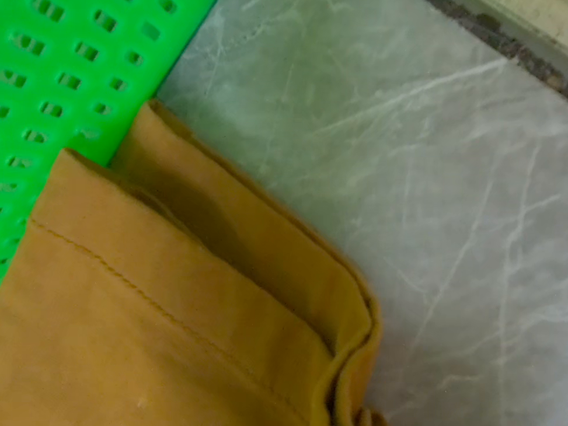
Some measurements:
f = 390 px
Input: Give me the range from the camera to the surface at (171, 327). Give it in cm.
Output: 10.5 centimetres
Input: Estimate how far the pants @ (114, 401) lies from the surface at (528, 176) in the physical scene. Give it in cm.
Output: 12.3 centimetres
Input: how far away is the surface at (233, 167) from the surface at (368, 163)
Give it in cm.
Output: 3.6 centimetres
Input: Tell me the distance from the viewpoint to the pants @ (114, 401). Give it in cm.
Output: 11.3 centimetres
